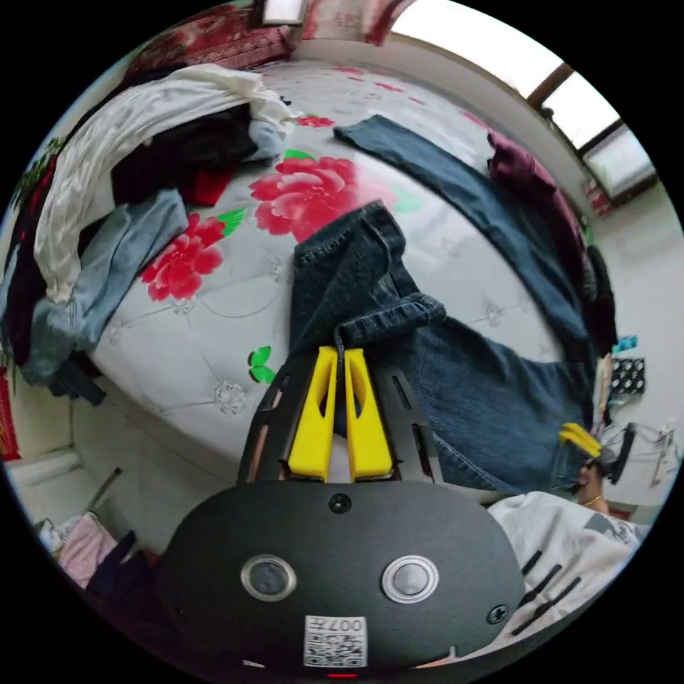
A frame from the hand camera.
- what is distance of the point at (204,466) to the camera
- 0.155 meters
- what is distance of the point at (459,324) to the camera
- 0.224 meters
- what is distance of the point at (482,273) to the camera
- 0.252 meters
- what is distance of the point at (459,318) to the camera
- 0.230 meters
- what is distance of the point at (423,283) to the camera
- 0.224 meters
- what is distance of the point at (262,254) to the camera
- 0.193 meters
